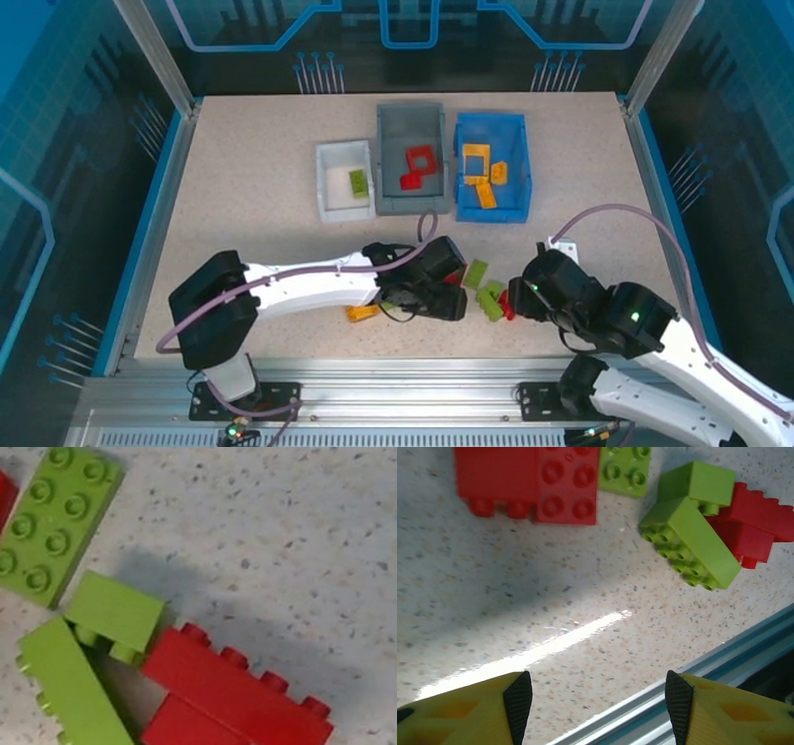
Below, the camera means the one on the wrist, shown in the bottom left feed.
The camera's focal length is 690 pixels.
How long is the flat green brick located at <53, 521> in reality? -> 64 mm.
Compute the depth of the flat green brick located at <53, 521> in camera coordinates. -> 272 mm.
